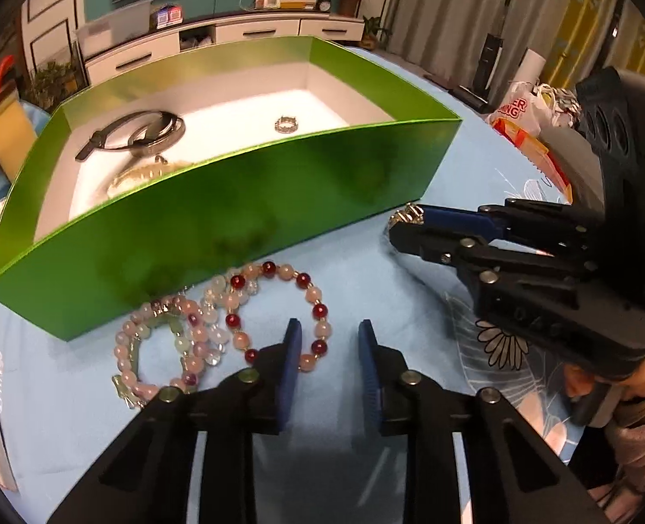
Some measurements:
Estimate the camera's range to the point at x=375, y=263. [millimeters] 155 millimeters, roughly.
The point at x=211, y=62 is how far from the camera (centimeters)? Roughly 18.5 centimeters.
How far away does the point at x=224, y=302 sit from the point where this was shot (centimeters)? The depth is 12.6 centimeters.
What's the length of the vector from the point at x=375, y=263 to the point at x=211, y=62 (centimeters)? Best guess: 23.9 centimeters.
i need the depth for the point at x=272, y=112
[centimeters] Its depth is about 22.9 centimeters.
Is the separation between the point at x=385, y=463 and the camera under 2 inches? No.
